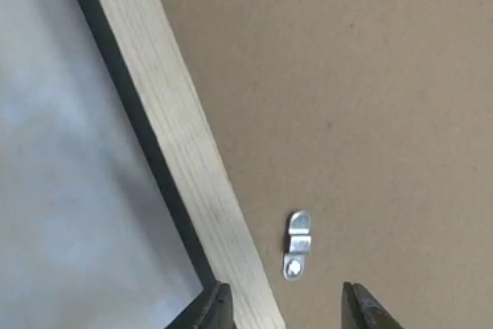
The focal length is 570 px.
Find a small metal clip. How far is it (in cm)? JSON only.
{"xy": [298, 251], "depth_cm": 19.3}
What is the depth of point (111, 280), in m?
0.172
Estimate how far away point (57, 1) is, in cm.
15.0
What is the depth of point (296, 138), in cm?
18.4
